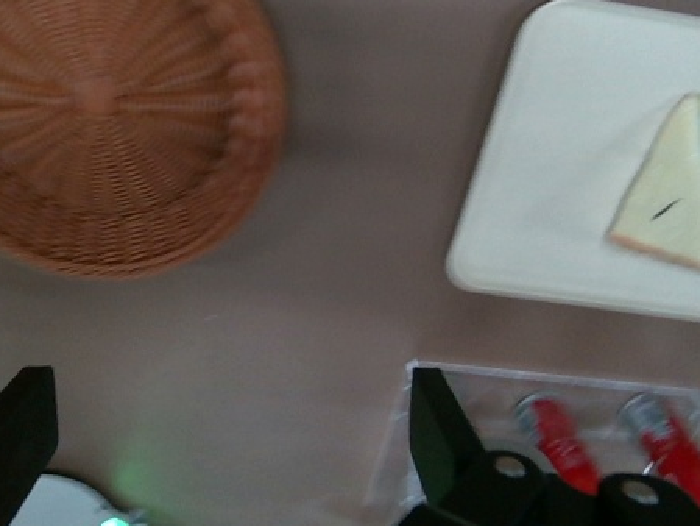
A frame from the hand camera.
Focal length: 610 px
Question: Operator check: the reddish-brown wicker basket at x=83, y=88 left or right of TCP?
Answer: left

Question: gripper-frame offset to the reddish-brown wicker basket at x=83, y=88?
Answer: left 14.4 cm / up 7.4 cm / forward 33.3 cm

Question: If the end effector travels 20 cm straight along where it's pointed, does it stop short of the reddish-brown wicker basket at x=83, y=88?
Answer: yes

